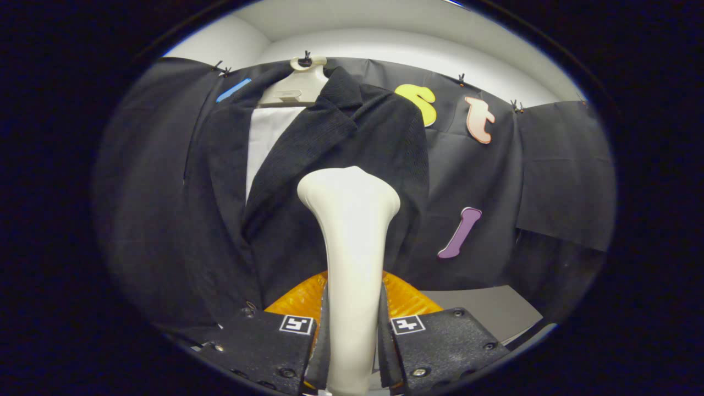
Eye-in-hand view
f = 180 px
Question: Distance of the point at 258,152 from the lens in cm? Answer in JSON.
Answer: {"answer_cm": 21.8}

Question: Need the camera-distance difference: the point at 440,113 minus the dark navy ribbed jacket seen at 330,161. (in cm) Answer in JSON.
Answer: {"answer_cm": 41.3}

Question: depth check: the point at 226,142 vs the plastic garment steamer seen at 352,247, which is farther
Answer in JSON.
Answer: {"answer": "point at 226,142"}

